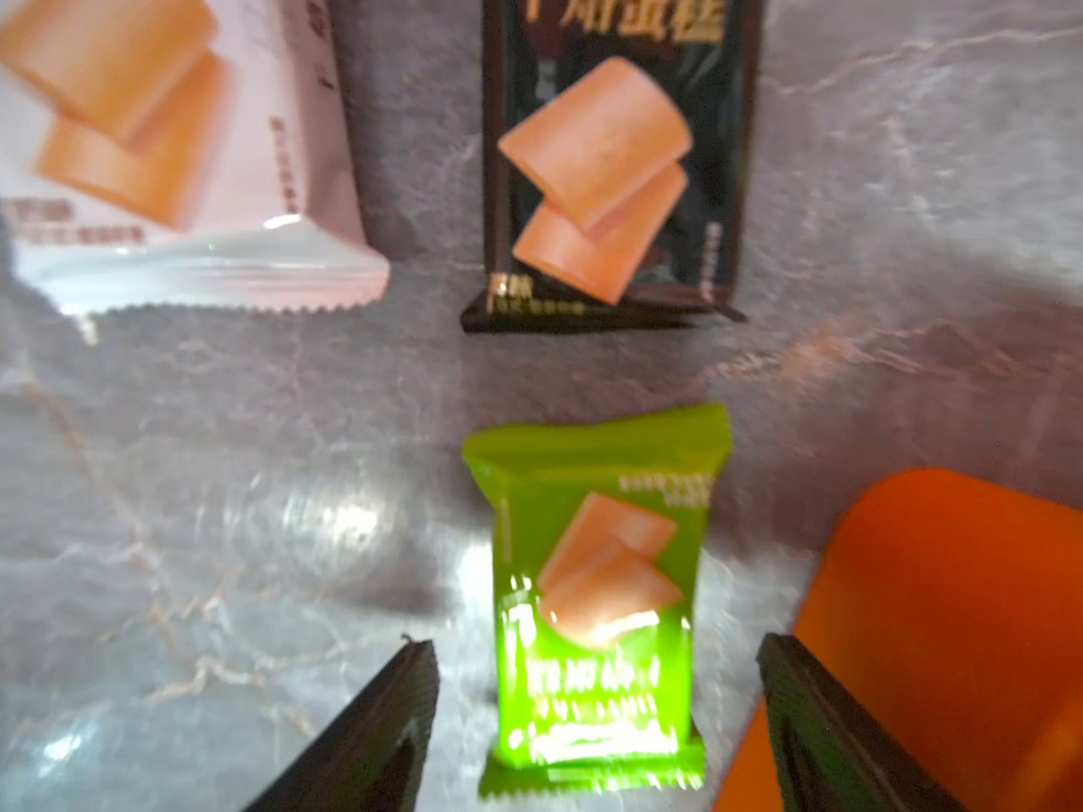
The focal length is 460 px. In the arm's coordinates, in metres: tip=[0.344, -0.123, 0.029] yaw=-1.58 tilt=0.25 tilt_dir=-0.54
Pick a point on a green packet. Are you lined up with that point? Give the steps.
Green packet: at (595, 563)
Spot straight below the gripper: (599, 648)
Gap right in the picture ≈ 0.000 m
Gap up in the picture ≈ 0.019 m
Picture right, in the arm's axes = (cos(yaw), sin(yaw)) = (cos(-1.58), sin(-1.58)) = (-0.009, -1.000)
Picture up, in the arm's axes = (-sin(yaw), cos(yaw)) = (1.000, -0.009)
Move = gap right × picture right + gap up × picture up = 0.000 × (-0.009, -1.000) + 0.019 × (1.000, -0.009) = (0.019, 0.000) m
Goal = tip + move = (0.344, -0.123) + (0.019, 0.000) = (0.363, -0.123) m
Length of the move = √(0.019² + 0.000²) = 0.019 m
Lined up (within 0.02 m)? 0.019 < 0.02, so yes
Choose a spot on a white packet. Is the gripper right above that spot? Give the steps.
White packet: at (166, 154)
Spot straight below the gripper: (599, 648)
Gap right in the picture ≈ -0.063 m
Gap up in the picture ≈ 0.089 m
Picture right, in the arm's axes = (cos(yaw), sin(yaw)) = (cos(-1.58), sin(-1.58)) = (-0.009, -1.000)
Picture up, in the arm's axes = (-sin(yaw), cos(yaw)) = (1.000, -0.009)
Move = gap right × picture right + gap up × picture up = -0.063 × (-0.009, -1.000) + 0.089 × (1.000, -0.009) = (0.090, 0.062) m
Goal = tip + move = (0.344, -0.123) + (0.090, 0.062) = (0.434, -0.061) m
Length of the move = √(0.090² + 0.062²) = 0.109 m
Lined up (within 0.02 m)? 0.109 ≥ 0.02, so no
